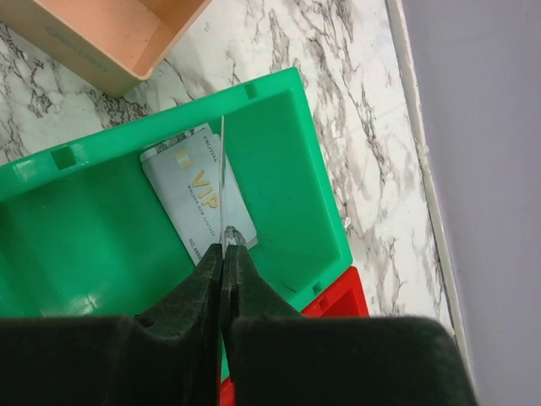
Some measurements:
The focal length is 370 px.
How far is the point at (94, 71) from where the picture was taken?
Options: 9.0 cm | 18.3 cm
18.3 cm
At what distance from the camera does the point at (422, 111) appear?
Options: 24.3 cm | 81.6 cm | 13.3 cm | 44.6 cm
44.6 cm
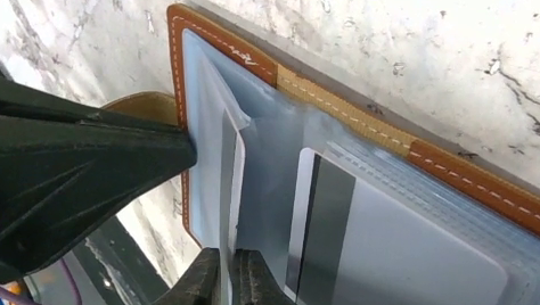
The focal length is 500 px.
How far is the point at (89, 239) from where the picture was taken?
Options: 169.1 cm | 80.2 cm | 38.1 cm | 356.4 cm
38.1 cm
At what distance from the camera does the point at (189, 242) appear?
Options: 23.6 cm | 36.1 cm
23.6 cm
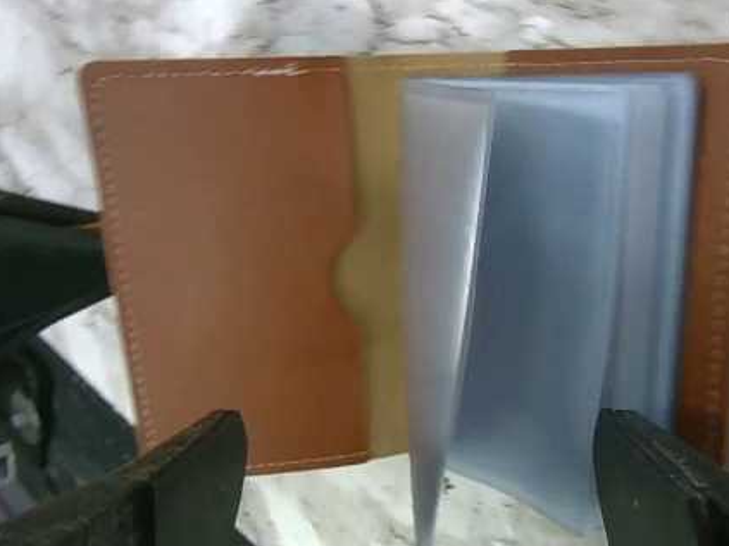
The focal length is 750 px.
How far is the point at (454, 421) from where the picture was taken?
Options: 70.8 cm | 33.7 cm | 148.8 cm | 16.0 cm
16.0 cm
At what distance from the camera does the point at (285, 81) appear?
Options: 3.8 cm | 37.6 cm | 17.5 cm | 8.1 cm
17.5 cm
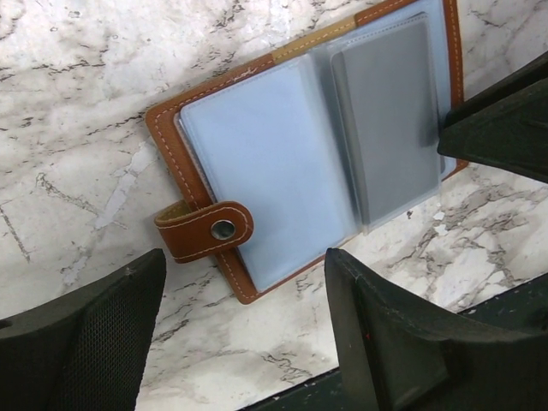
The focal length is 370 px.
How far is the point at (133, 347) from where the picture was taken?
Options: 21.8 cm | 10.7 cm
10.7 cm
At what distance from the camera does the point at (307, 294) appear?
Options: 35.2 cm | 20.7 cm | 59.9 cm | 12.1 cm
20.7 cm
